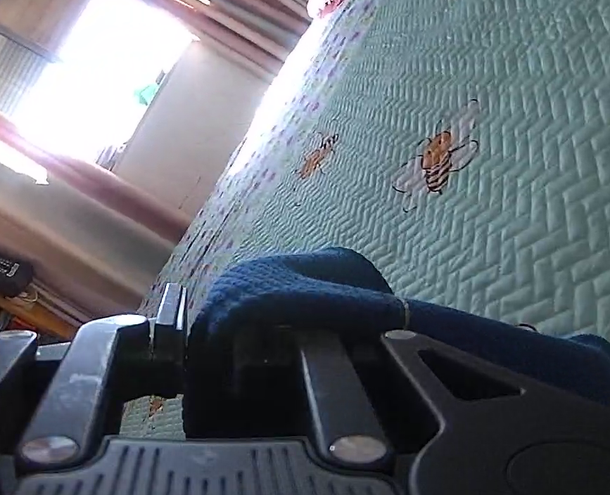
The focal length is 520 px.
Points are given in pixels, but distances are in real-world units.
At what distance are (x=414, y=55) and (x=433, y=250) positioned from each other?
35.8 centimetres

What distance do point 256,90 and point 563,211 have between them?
2.383m

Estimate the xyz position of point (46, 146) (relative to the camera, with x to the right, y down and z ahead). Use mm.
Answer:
(-1279, -485, 2341)

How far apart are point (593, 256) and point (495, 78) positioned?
0.260 m

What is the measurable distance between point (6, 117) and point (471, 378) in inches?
108.14

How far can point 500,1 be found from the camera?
530mm

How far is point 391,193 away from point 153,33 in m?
2.386

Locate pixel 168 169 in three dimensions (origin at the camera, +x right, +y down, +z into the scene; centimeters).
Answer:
(-69.2, -39.3, 258.3)

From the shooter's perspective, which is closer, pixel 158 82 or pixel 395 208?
pixel 395 208

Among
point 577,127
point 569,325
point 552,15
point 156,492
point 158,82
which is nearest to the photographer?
point 156,492

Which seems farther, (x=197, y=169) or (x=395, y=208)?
(x=197, y=169)

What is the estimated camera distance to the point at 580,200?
319 mm

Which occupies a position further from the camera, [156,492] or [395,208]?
[395,208]

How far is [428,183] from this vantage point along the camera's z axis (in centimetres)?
52.5

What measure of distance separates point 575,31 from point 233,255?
81.7cm

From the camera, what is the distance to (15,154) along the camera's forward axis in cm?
230.9

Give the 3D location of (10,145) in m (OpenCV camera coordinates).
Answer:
(-1.458, -0.483, 2.276)

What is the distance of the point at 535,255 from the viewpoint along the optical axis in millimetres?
339

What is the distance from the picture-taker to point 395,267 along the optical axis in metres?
0.516

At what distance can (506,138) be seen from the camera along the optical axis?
433 mm

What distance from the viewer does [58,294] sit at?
246.2 centimetres

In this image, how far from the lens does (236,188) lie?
1.410 m

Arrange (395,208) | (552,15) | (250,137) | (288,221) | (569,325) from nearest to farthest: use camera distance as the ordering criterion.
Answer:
(569,325) → (552,15) → (395,208) → (288,221) → (250,137)
